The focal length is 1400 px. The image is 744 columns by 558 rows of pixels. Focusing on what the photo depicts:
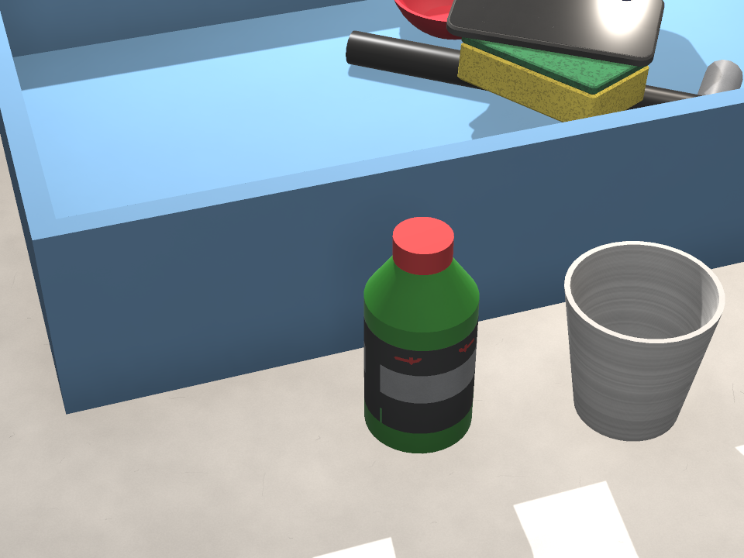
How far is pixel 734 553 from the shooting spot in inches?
27.18

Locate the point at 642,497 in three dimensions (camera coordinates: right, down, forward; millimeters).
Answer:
(138, 112, 718)

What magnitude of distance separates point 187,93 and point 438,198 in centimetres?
31.9

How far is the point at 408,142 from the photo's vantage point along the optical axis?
96.3 cm

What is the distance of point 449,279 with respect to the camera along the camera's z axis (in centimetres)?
69.0

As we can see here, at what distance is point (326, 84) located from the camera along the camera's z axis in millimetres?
1022

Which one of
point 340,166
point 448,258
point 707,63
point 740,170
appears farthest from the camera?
point 707,63

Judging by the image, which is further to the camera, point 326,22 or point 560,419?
point 326,22

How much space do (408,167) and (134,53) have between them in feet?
1.282

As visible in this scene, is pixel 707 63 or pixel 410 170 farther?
pixel 707 63

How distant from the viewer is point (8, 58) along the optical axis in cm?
82.2

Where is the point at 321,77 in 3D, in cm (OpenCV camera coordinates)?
(-3.7, -14.8, 102.9)

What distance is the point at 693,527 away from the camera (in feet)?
2.307

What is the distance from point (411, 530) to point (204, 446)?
123 millimetres

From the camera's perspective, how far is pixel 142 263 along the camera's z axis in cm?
71.8

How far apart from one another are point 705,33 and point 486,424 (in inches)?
18.08

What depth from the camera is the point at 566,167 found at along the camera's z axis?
0.772 metres

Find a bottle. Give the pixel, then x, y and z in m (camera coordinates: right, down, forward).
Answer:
(420,342), at (0.024, 0.031, 0.692)
